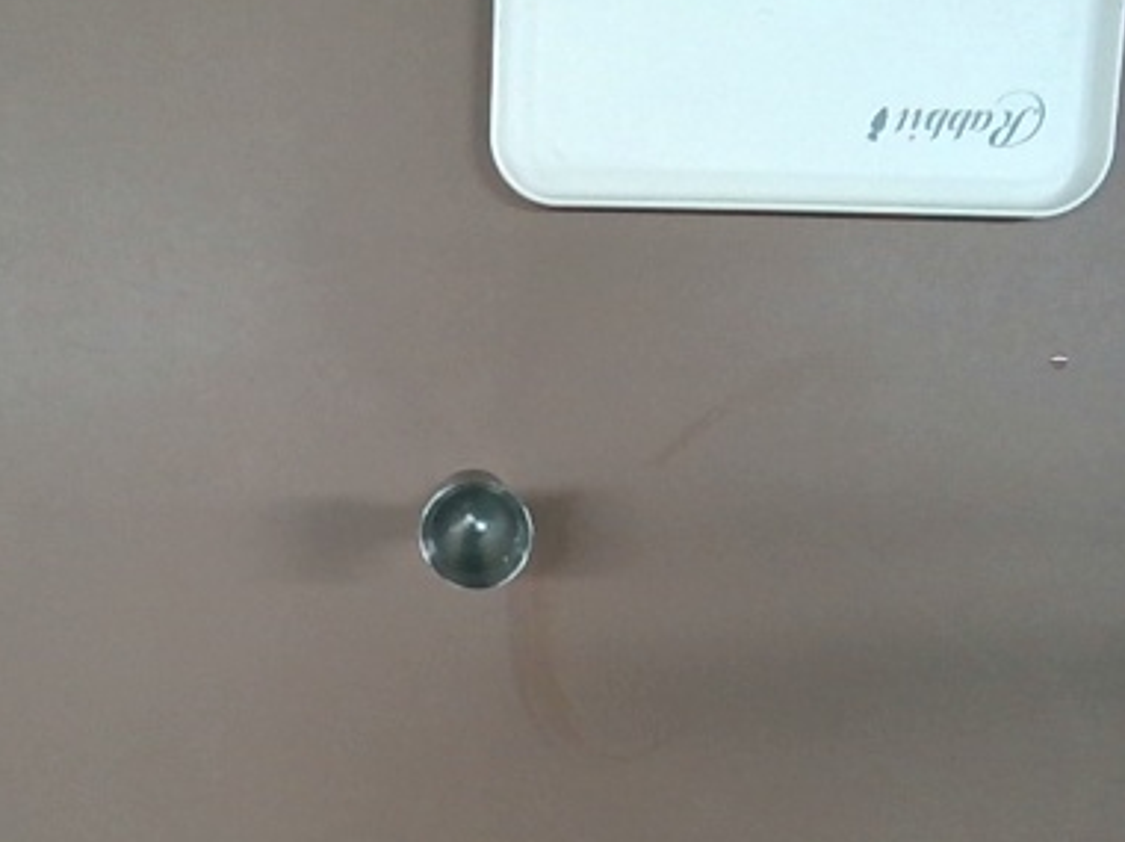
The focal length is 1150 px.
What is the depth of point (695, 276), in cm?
58.2
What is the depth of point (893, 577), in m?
0.600
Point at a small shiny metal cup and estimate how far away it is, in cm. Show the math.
Pixel: (476, 527)
Edges: (434, 492), (516, 574)
Span in pixels = sqrt((516 - 434)^2 + (574 - 492)^2) = 116 px
Physical span ≈ 5.1 cm
Depth = focal length * physical span / span in pixels = 1150 * 5.1 / 116 = 50.6 cm
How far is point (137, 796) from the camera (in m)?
0.621
